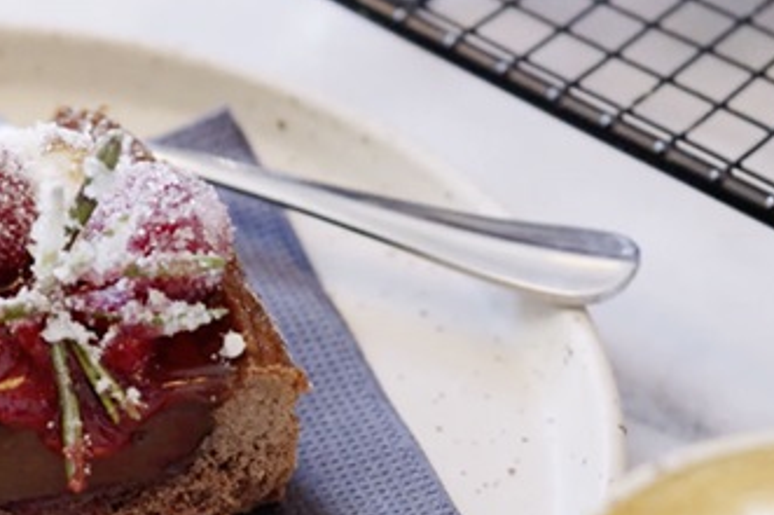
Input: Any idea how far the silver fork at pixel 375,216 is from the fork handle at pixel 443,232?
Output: 1.3 cm.
